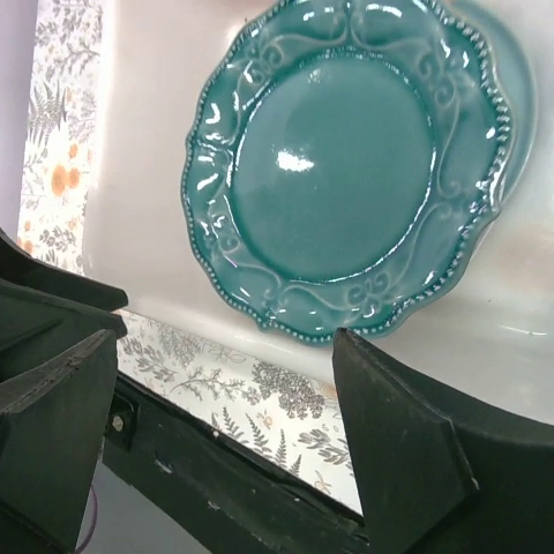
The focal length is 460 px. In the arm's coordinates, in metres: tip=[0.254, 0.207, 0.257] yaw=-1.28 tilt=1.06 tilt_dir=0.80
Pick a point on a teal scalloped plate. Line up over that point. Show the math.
Teal scalloped plate: pixel (352, 139)
Spot straight below the gripper: (373, 318)
Gap right in the picture ≈ -0.016 m
Gap up in the picture ≈ 0.100 m
Picture right, in the arm's axes = (cos(yaw), sin(yaw)) = (cos(-1.28), sin(-1.28)) = (0.287, -0.958)
Picture up, in the arm's axes = (-sin(yaw), cos(yaw)) = (0.958, 0.287)
Move = gap right · picture right + gap up · picture up = -0.016 · (0.287, -0.958) + 0.100 · (0.958, 0.287) = (0.091, 0.044) m
Goal = tip + move = (0.254, 0.207) + (0.091, 0.044) = (0.345, 0.251) m
Distance to move = √(0.091² + 0.044²) = 0.101 m
Already lined up (within 0.02 m)? 0.101 ≥ 0.02, so no
